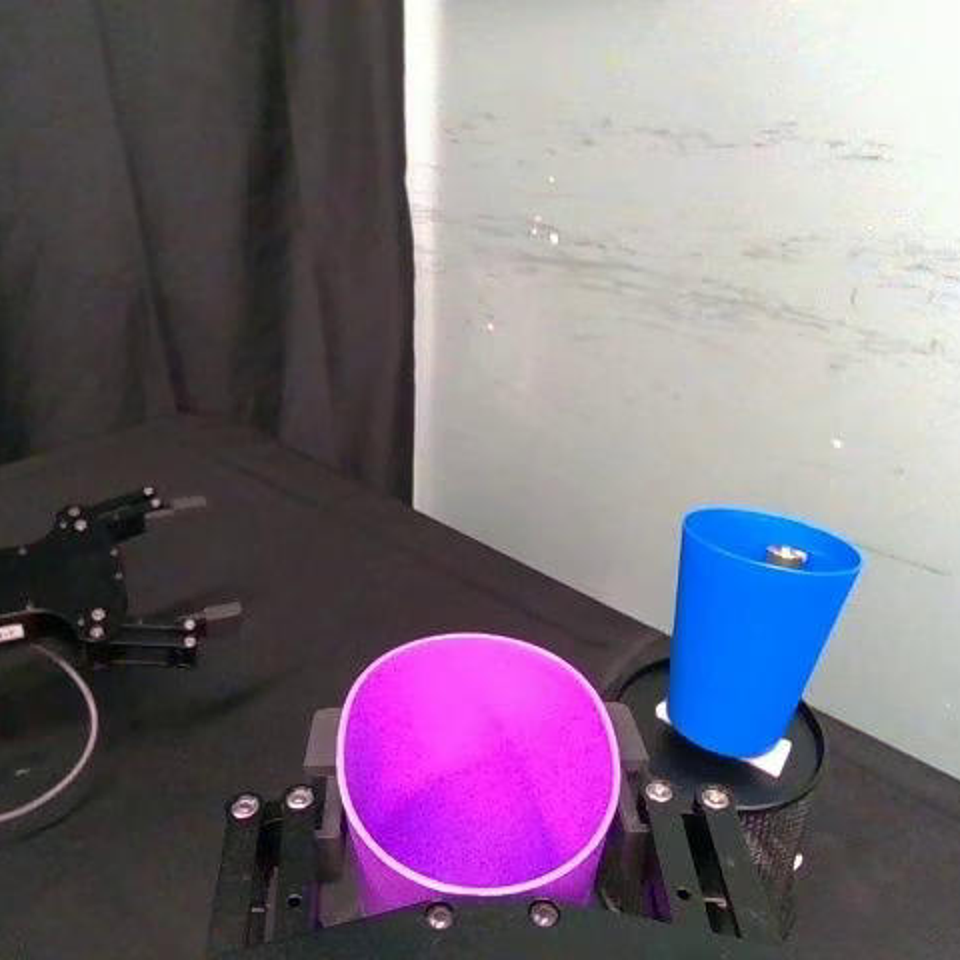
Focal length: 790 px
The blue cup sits 27 centimetres from the camera.
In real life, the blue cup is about 10 centimetres long.
